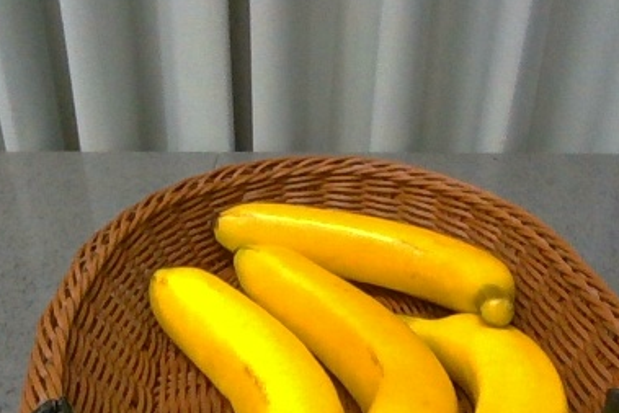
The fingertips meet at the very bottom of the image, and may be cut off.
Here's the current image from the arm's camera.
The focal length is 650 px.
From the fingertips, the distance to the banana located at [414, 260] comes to 274 mm.
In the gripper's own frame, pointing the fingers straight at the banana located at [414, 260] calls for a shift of 73 mm right and 110 mm down.
